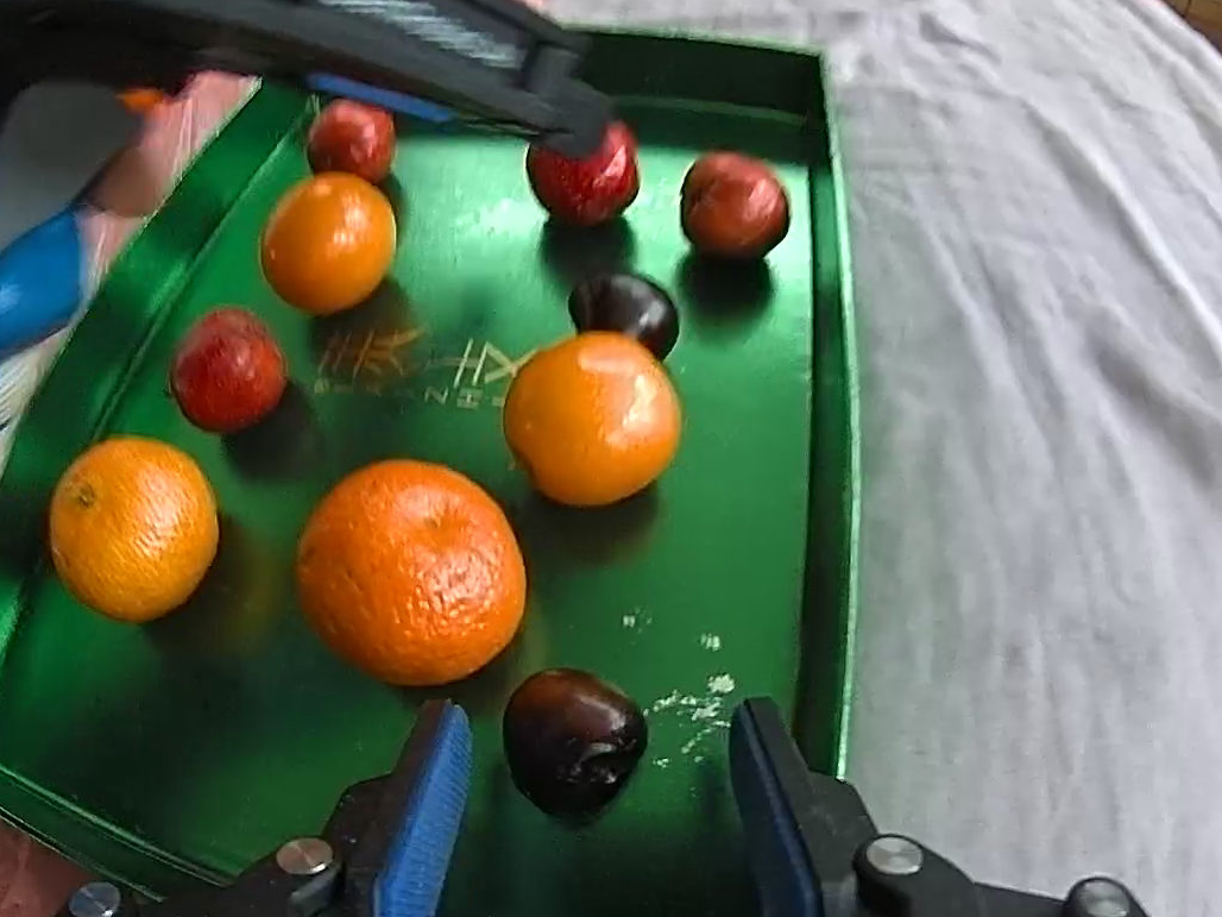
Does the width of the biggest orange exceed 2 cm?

Yes.

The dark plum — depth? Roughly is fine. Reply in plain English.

The dark plum has a depth from the camera of 12 cm.

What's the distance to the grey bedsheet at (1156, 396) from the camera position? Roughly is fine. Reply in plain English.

The depth of the grey bedsheet is 17 cm.

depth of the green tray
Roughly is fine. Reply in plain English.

In camera coordinates, the green tray has a depth of 15 cm.

